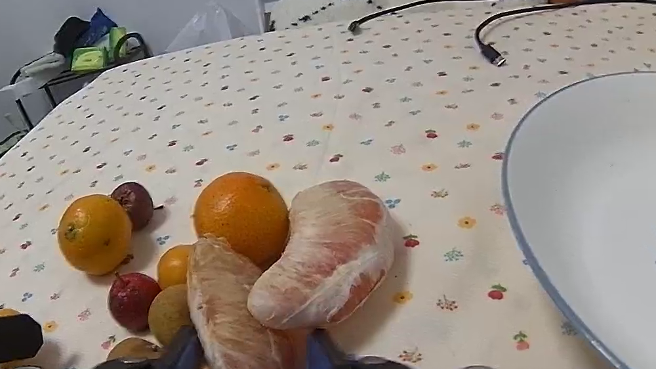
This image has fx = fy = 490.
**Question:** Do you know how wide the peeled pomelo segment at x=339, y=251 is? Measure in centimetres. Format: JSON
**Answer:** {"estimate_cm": 3.8}

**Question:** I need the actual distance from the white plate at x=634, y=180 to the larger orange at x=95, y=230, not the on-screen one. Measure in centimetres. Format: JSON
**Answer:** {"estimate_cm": 25.7}

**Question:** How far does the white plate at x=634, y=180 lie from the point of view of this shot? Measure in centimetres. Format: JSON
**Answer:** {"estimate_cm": 17.5}

